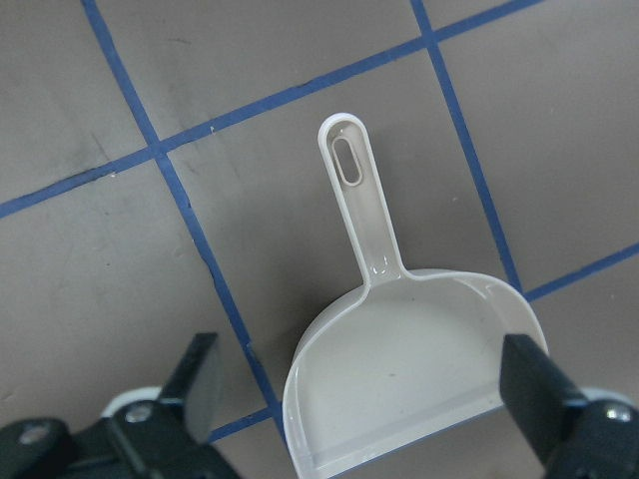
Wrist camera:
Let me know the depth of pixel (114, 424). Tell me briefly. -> About 96 mm from the camera.
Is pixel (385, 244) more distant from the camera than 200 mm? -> yes
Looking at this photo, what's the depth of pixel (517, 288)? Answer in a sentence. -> That's 417 mm.
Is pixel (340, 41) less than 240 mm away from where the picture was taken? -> no
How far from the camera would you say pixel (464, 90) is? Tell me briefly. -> Approximately 395 mm.
